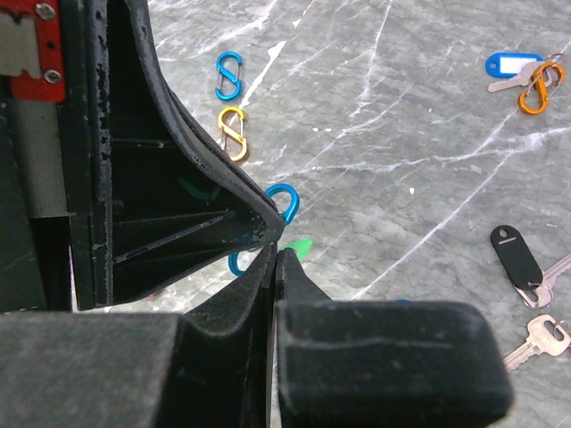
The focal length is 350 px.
More than 0.01 m wide: is that true of the black-tagged key seen at x=524, y=272?
Answer:
yes
Tell me how far into the scene the blue-tagged key seen at x=502, y=64 sits, measured from the camera.
Answer:
about 0.298 m
How long is the black-tagged key seen at x=524, y=272?
Answer:
about 0.048 m
